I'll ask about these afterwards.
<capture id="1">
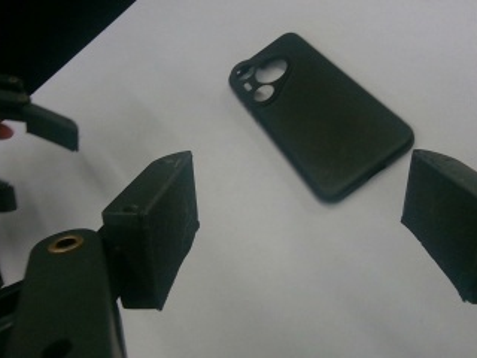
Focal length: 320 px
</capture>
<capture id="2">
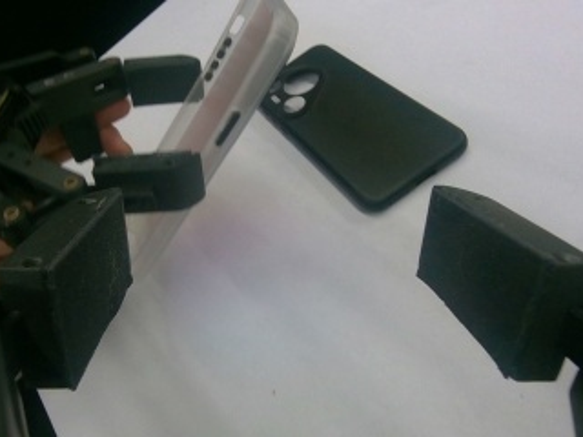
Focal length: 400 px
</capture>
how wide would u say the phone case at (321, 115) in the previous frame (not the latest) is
0.075 m.
